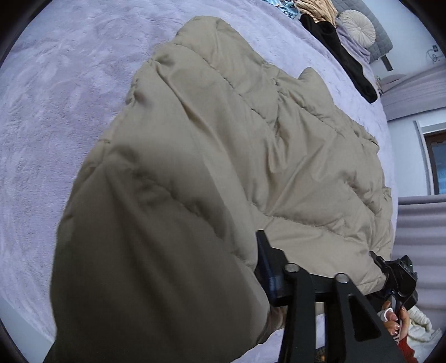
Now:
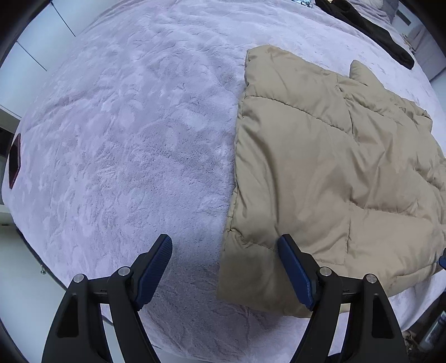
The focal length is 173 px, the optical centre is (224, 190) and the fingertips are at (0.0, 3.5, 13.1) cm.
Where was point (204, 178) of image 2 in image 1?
[86, 145]
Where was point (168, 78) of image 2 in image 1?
[105, 39]
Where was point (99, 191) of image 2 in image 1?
[1, 146]
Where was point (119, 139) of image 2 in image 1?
[34, 92]
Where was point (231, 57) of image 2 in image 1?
[174, 30]
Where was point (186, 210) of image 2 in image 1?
[60, 178]
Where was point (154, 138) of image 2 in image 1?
[60, 95]
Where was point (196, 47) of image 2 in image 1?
[148, 15]
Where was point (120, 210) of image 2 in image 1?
[10, 169]
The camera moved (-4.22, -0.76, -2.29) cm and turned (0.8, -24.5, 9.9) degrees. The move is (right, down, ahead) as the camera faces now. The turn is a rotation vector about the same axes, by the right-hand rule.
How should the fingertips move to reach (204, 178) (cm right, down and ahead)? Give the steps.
Match in image 1: (86, 145)
Lens distortion: too large to triangulate
Depth ≈ 15.7 cm
Right of the camera = (x - centre x) · depth / focal length = (204 - 224) · 15.7 / 173 = -1.8 cm
Down from the camera = (y - centre y) · depth / focal length = (178 - 190) · 15.7 / 173 = -1.1 cm
Offset = (right, down, depth) - fingertips = (-1.8, -1.1, 15.7) - (0.0, 3.5, 13.1) = (-1.8, -4.6, 2.6) cm
Would the fingertips close on that exact spot? no
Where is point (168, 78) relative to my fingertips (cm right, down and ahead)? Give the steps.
Match in image 1: (105, 39)
Lens distortion: too large to triangulate
Depth ≈ 19.0 cm
Right of the camera ≈ -7.6 cm
Down from the camera ≈ -15.3 cm
Offset = (right, down, depth) - fingertips = (-7.6, -15.3, 19.0) - (0.0, 3.5, 13.1) = (-7.6, -18.8, 5.9) cm
Would the fingertips close on that exact spot? no
